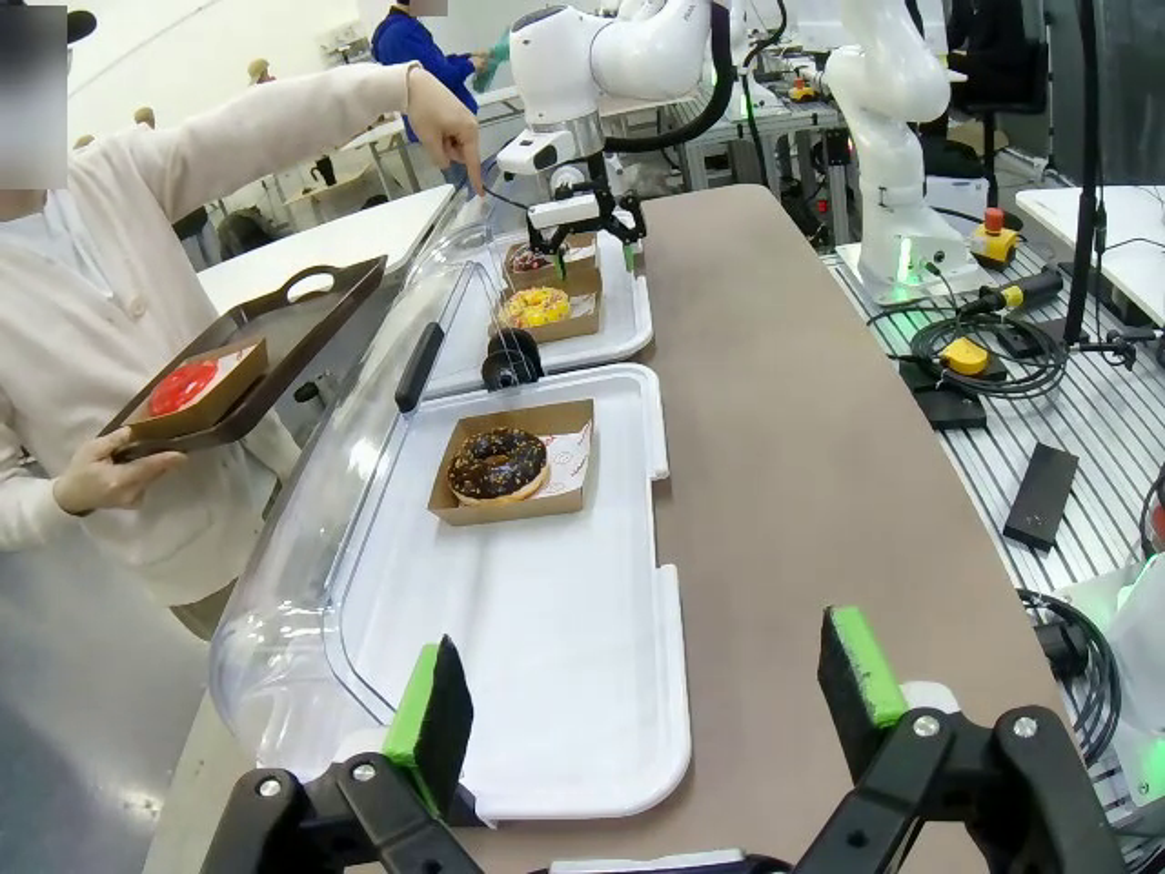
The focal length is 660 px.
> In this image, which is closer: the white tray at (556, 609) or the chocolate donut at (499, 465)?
the white tray
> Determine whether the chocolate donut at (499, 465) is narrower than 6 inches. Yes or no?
yes
